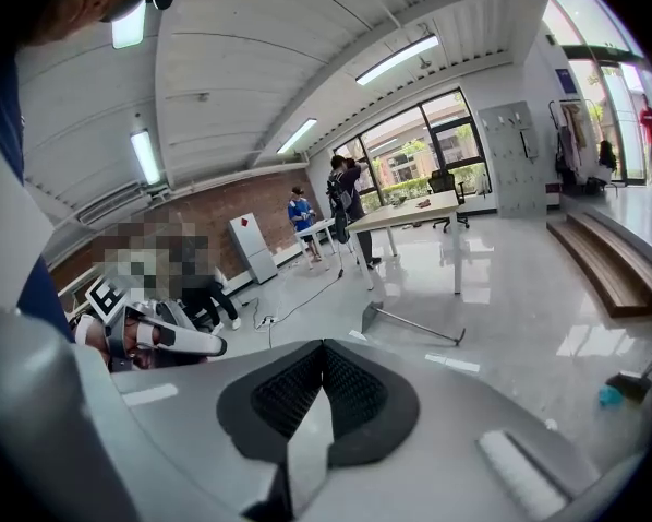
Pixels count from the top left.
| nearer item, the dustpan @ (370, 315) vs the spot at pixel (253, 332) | The dustpan @ (370, 315) |
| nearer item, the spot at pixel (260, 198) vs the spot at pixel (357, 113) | The spot at pixel (357, 113) |
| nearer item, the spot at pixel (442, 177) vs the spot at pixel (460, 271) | The spot at pixel (460, 271) |
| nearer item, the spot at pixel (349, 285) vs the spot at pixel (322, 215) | The spot at pixel (349, 285) |
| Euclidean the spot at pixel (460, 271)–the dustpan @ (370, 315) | 80cm |
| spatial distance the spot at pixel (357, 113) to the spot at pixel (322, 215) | 307cm |
